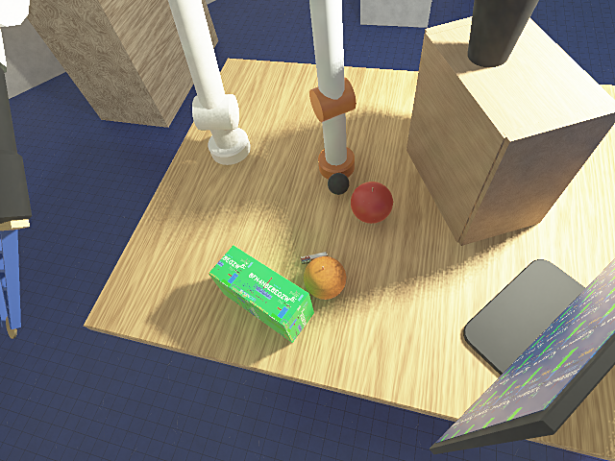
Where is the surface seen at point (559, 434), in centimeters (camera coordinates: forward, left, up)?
(57.3, -36.7, -29.7)

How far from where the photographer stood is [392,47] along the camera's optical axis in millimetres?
2412

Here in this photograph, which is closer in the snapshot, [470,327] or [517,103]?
[517,103]

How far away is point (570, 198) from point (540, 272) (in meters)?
0.19

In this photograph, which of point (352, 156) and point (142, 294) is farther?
point (352, 156)

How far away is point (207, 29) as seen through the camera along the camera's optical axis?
0.71 metres

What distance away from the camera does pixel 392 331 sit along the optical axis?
674mm

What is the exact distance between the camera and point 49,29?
183.9cm

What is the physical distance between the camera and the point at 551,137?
20.56 inches

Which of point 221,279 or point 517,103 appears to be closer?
point 517,103

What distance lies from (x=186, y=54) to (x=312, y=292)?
0.49 metres

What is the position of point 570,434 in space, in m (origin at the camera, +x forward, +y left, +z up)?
(0.571, -0.381, -0.296)

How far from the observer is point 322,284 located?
0.67m

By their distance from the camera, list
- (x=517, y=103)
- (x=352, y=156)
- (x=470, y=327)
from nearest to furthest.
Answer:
1. (x=517, y=103)
2. (x=470, y=327)
3. (x=352, y=156)

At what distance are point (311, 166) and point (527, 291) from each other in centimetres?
48.9

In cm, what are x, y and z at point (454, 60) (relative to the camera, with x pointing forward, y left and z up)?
(59.7, -22.2, 25.7)

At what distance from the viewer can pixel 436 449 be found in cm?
46.0

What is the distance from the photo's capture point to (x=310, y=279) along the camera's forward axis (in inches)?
26.52

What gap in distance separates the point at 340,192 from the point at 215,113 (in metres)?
0.30

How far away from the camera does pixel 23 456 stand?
4.697 ft

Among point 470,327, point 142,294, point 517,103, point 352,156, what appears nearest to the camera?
point 517,103

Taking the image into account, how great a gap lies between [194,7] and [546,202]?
690 millimetres

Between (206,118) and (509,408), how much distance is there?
725 mm
